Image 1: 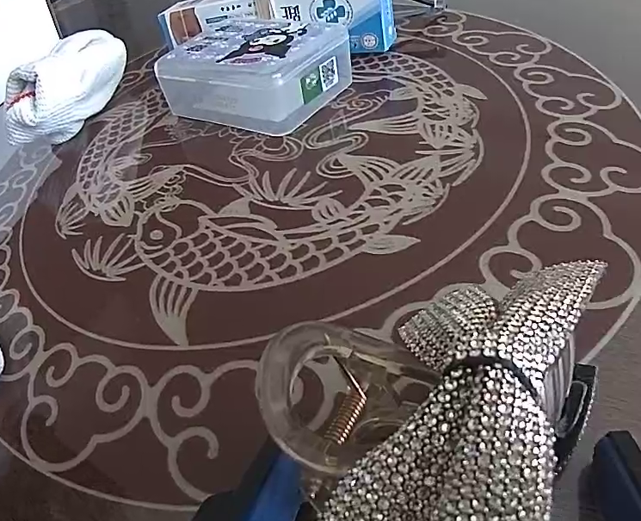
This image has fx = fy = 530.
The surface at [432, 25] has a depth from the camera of 0.302 m.
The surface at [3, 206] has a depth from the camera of 0.266 m.
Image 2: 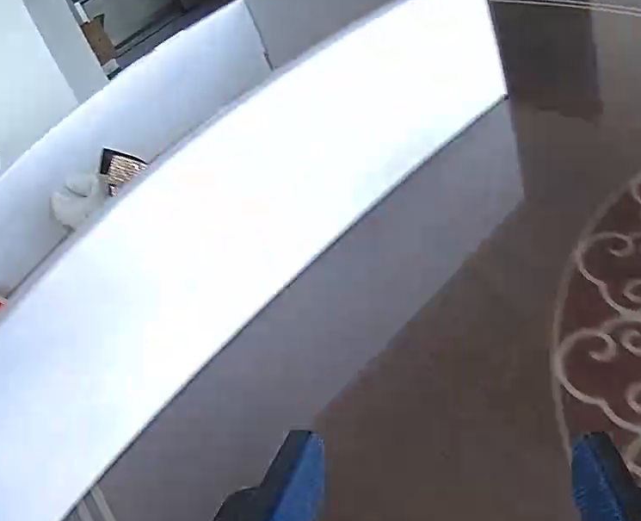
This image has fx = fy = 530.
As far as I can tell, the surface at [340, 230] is 0.301 m from the camera.
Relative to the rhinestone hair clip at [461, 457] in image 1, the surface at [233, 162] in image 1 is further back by 0.145 m.
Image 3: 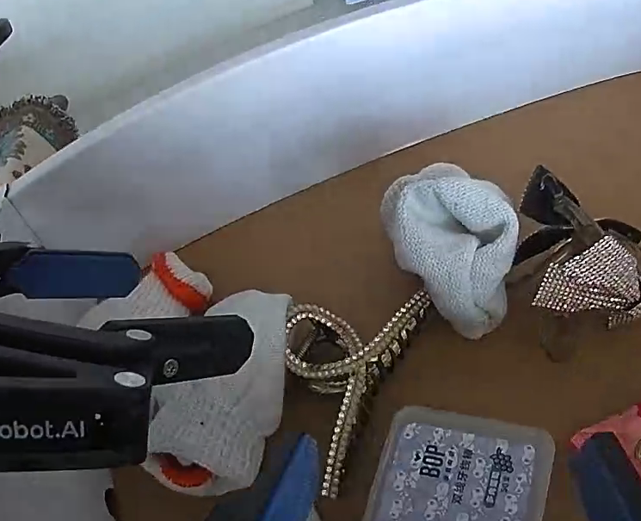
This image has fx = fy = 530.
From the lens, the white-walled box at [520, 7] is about 0.232 m away.
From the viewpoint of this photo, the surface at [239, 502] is 0.088 m away.
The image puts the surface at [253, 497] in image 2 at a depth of 0.089 m.
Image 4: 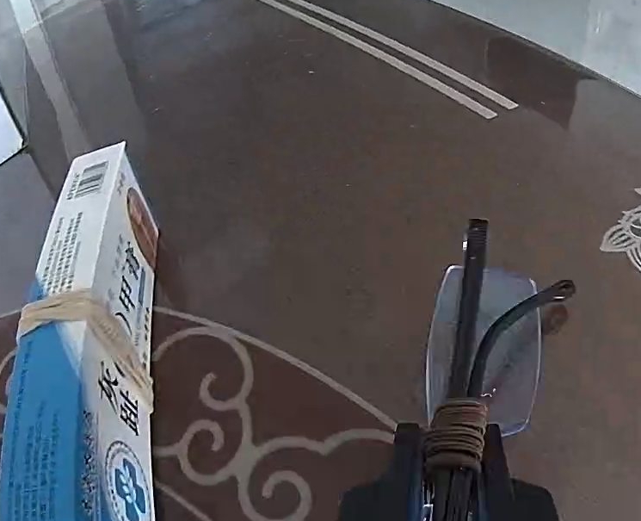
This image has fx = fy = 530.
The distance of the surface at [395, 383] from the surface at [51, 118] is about 0.252 m.
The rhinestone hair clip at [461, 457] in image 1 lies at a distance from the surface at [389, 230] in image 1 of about 0.105 m.
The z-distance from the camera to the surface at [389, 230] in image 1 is 0.181 m.
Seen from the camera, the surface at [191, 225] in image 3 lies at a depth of 0.273 m.
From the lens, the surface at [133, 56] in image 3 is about 1.604 m away.
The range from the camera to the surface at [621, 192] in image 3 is 0.233 m.
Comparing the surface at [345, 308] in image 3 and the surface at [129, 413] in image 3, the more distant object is the surface at [345, 308] in image 3.
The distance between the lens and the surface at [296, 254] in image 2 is 0.289 m.
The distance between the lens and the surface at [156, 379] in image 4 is 0.136 m.
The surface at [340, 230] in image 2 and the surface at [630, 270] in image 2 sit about 0.159 m from each other.
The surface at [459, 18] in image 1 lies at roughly 0.303 m from the camera.
